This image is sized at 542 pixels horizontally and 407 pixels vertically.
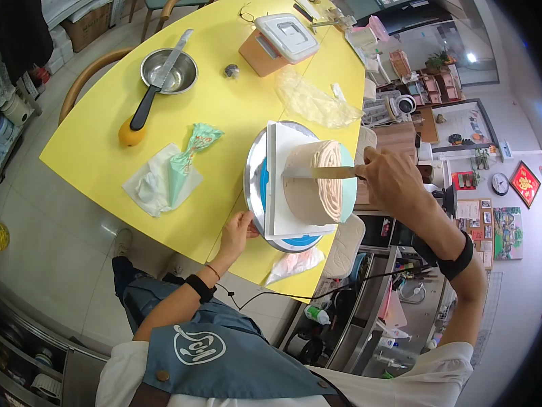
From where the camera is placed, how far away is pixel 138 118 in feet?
1.095

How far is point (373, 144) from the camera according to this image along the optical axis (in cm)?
115.2

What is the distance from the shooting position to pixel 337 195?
0.449 m

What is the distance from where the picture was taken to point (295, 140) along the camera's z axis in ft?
1.683

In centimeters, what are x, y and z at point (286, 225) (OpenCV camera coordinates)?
(3.6, 5.0, 47.5)

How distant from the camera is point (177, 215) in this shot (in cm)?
44.6

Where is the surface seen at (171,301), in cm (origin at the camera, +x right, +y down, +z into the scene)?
(-15.9, 16.3, 28.6)

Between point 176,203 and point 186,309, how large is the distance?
0.791ft

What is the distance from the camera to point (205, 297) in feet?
1.085

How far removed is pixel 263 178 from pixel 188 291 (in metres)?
0.279

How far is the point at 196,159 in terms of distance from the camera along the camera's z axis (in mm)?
493

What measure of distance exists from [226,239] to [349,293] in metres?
1.510

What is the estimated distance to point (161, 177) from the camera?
1.358 ft

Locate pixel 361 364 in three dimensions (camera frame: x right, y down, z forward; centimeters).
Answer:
(83.4, 137.4, 127.6)

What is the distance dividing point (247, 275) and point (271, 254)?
0.322 feet

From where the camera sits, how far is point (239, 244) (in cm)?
39.1

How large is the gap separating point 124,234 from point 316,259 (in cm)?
92.2
